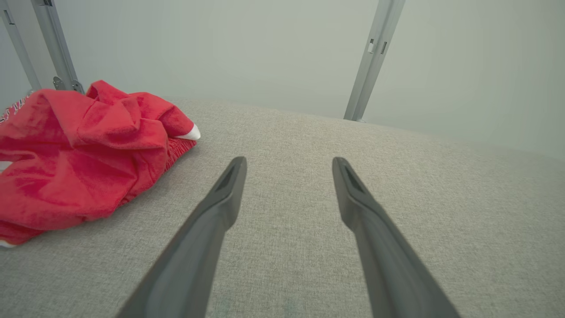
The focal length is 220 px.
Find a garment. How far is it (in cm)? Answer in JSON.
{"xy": [91, 146], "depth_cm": 16.6}
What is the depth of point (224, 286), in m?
0.165
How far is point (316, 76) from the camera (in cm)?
70.6
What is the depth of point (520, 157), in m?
0.424
